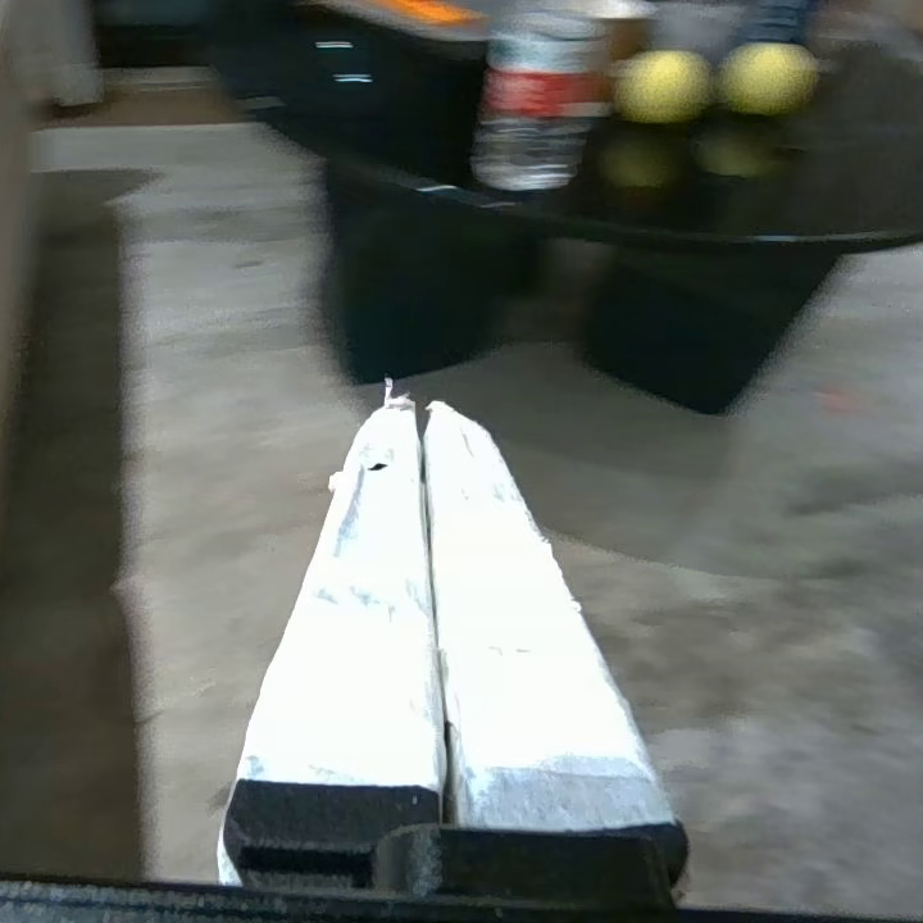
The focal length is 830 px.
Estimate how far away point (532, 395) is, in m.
1.177
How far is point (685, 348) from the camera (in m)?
1.114
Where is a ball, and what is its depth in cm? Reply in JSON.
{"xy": [665, 74], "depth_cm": 75.5}
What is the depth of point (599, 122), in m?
0.795
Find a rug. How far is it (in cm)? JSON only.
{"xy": [922, 478], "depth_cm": 108.9}
